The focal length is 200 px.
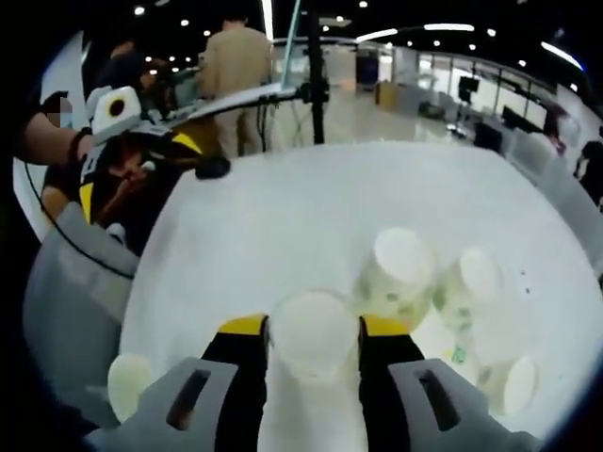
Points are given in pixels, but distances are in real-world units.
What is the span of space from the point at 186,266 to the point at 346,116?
4208mm

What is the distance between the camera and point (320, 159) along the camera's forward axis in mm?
436

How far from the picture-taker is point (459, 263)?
0.129 metres

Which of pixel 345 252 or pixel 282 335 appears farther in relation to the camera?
pixel 345 252

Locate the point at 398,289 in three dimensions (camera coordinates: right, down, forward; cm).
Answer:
(6.3, 4.4, 13.5)

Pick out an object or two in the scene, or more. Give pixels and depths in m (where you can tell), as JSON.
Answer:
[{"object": "worktop", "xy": [282, 217], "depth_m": 0.299}, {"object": "upturned paper cup", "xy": [312, 331], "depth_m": 0.104}, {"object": "black tripod pole", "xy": [316, 71], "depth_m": 0.443}, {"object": "tan shirt", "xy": [237, 66]}]

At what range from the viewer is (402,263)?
0.138 meters

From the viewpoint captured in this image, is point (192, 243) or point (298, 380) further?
point (192, 243)

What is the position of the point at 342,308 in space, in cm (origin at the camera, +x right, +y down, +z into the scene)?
(1.8, 4.8, 11.5)

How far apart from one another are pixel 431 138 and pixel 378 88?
195.1 centimetres

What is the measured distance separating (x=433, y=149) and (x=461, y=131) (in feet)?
14.523

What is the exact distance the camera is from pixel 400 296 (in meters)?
0.136

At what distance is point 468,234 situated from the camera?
0.258m

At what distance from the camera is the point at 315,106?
0.520 m

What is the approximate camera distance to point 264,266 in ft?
0.780

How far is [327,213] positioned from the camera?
0.302 metres

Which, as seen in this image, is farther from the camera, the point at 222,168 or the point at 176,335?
the point at 222,168

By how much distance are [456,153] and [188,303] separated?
0.788m
